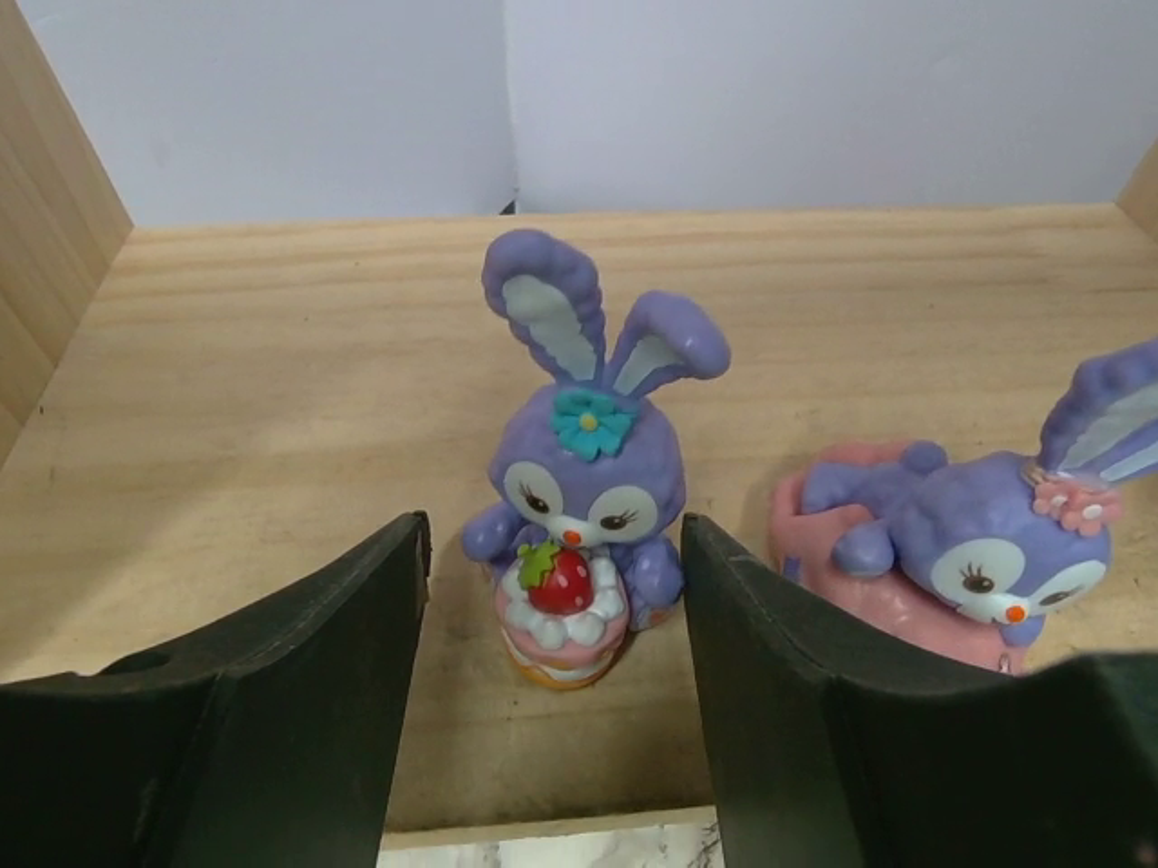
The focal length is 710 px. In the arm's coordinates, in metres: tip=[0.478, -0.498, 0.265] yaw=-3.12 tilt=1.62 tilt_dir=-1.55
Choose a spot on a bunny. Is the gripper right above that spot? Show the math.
Bunny: pixel (585, 474)
Spot straight below the gripper: (553, 532)
Error right in the picture ≈ 0.006 m
Error up in the picture ≈ -0.008 m (measured in the arm's xy plane; from this camera angle, the point appears above the landing spot)
Picture right, in the arm's axes = (cos(yaw), sin(yaw)) = (cos(-3.12), sin(-3.12)) = (-1.000, -0.022)
Picture up, in the arm's axes = (-sin(yaw), cos(yaw)) = (0.022, -1.000)
Move = error right · picture right + error up · picture up = 0.006 · (-1.000, -0.022) + (-0.008) · (0.022, -1.000) = (-0.006, 0.008) m
Goal = tip + move = (0.478, -0.498) + (-0.006, 0.008) = (0.472, -0.490) m
Distance to move = √((-0.006)² + 0.008²) = 0.010 m
Lined up (within 0.02 m)? 0.010 < 0.02, so yes
